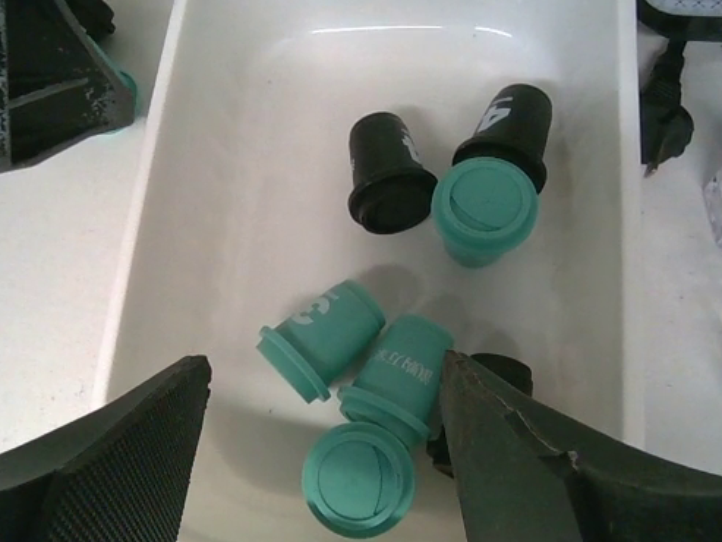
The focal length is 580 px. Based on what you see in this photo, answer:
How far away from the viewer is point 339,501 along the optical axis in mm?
177

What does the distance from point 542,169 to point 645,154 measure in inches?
1.84

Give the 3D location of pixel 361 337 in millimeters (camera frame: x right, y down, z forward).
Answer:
(0, 25, 212)

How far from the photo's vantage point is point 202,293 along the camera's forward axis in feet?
0.777

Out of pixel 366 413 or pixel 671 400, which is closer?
pixel 366 413

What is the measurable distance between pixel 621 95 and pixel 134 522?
7.07 inches

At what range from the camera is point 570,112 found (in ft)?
0.782

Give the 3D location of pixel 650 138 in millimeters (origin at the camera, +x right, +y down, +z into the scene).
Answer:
(111, -51, 230)

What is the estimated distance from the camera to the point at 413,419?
0.190 meters

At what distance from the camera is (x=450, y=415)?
0.457ft

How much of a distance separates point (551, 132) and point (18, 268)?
0.819 feet

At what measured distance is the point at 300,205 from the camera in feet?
0.837

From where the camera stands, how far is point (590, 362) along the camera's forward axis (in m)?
0.190

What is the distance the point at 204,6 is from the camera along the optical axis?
227 mm

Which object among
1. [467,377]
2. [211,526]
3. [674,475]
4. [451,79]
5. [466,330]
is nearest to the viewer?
[674,475]

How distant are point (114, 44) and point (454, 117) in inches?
7.15

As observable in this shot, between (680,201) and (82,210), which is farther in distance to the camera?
(82,210)

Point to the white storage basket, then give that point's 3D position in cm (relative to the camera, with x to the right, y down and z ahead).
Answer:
(210,167), at (-6.4, -4.3, 24.1)
